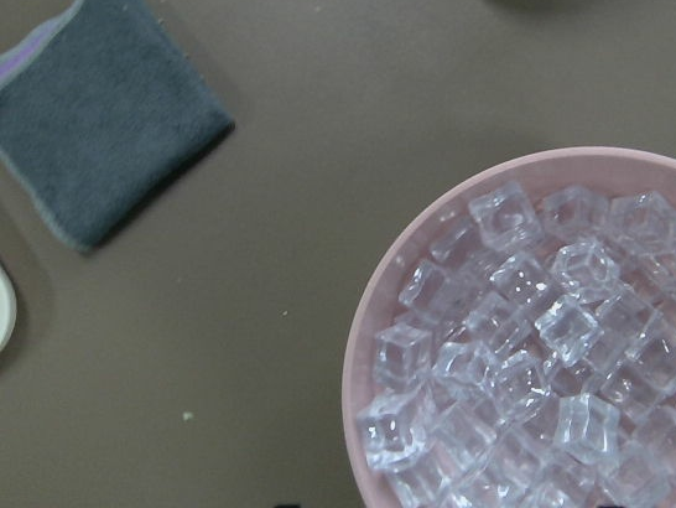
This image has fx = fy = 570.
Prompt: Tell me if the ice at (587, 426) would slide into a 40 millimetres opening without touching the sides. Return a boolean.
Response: True

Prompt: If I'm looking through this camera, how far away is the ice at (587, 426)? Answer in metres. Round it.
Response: ~0.26 metres.

